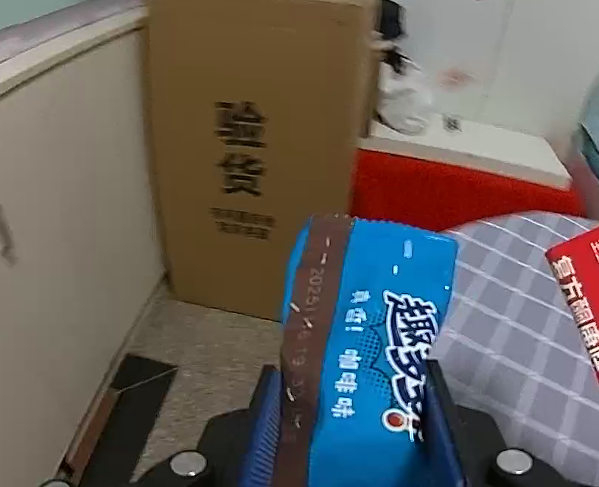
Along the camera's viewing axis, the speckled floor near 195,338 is 117.0 centimeters out.
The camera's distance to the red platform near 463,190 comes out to 128.6 centimeters.
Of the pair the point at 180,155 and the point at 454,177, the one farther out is the point at 454,177.
